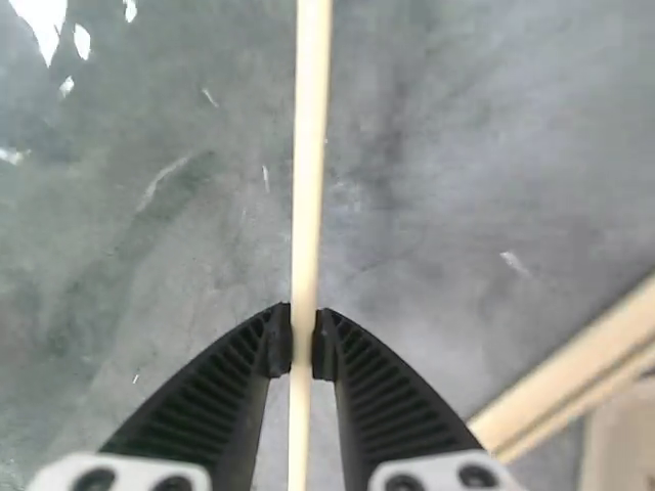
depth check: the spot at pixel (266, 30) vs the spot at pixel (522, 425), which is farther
spot at pixel (522, 425)

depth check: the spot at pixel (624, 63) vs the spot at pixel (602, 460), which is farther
spot at pixel (602, 460)

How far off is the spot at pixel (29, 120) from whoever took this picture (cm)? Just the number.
12.7

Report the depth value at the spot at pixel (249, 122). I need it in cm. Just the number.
12.5

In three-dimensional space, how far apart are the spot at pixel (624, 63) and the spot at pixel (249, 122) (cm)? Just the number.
9.7

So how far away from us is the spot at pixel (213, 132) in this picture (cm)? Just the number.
12.7

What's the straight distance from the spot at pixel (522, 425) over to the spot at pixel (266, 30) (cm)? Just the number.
16.1

